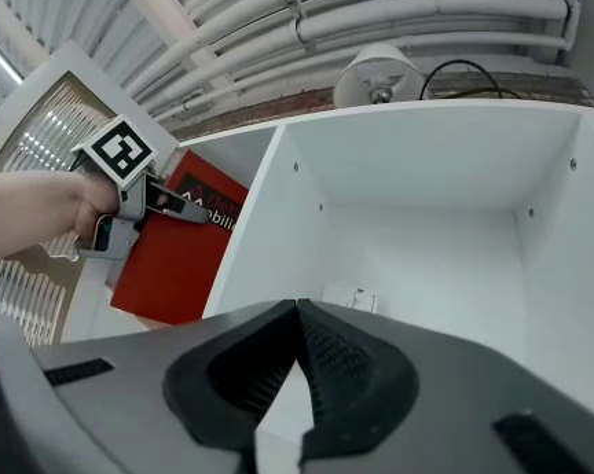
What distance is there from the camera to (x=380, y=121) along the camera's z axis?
0.713ft

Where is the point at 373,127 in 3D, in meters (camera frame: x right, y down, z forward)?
(0.097, -0.136, 0.228)

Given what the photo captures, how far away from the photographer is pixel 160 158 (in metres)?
0.37

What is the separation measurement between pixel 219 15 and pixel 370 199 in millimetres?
926

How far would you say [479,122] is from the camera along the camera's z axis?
17.0cm

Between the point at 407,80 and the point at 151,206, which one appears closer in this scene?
the point at 151,206

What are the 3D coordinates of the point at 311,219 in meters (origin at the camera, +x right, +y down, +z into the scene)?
(0.026, -0.032, 0.369)

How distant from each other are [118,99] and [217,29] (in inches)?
25.53

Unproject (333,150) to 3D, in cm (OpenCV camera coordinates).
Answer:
(5.5, -12.7, 28.7)

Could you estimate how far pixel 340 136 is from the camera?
258 millimetres

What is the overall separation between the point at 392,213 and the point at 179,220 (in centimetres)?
38.3

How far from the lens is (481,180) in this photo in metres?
0.25

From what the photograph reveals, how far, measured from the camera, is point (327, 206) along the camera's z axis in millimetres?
433

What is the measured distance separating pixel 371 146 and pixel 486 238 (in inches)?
10.87

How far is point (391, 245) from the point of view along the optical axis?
376mm

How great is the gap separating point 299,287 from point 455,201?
314 mm

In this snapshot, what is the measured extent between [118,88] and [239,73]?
0.94 metres

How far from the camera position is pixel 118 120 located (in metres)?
0.17

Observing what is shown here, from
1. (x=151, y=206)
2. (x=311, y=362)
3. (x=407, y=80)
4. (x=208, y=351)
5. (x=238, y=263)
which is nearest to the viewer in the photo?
(x=208, y=351)

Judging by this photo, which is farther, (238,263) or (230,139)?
(230,139)

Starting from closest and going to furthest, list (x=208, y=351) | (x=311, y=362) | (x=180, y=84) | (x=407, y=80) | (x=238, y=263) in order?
(x=208, y=351) → (x=311, y=362) → (x=238, y=263) → (x=407, y=80) → (x=180, y=84)

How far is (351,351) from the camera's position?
0.07 m

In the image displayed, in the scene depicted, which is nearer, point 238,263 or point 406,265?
point 238,263
